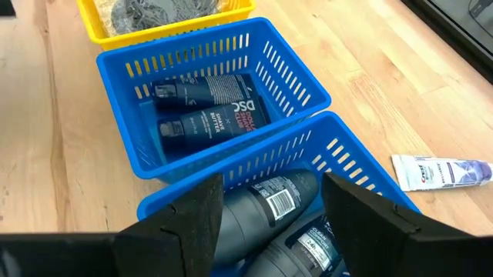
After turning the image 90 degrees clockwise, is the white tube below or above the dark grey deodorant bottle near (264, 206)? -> Below.
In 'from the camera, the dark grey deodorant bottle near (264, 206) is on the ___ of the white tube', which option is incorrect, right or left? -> Right.
